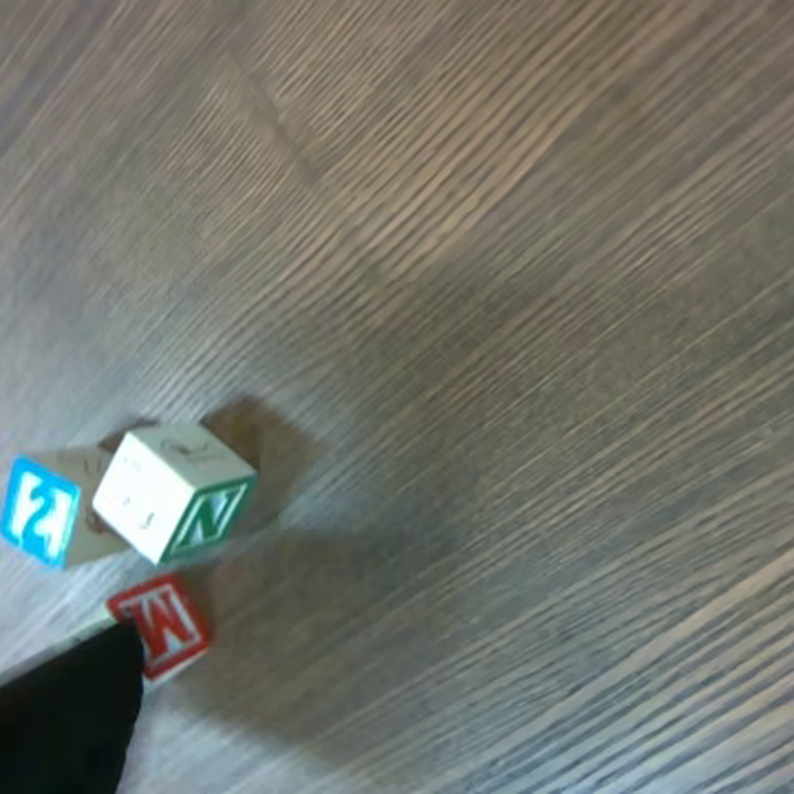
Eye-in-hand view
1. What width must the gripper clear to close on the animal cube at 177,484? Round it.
Approx. 4 cm.
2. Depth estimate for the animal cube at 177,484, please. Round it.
Approx. 21 cm.
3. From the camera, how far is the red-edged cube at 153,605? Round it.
Approx. 24 cm.
